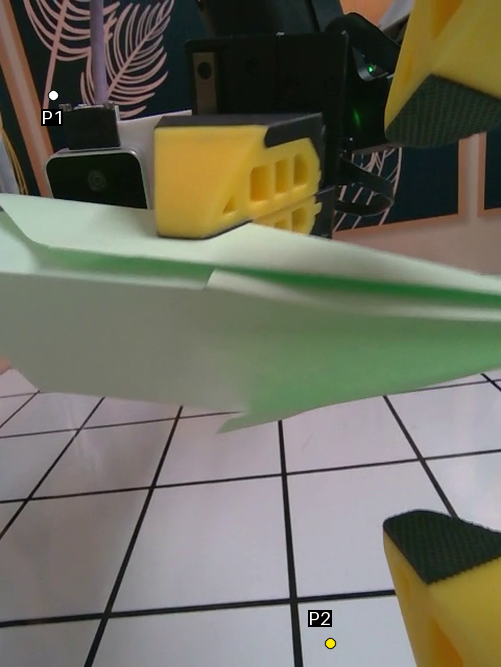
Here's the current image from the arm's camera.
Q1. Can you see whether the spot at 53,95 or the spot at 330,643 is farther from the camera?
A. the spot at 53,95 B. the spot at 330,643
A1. A

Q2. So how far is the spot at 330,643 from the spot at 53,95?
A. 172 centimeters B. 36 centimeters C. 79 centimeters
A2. C

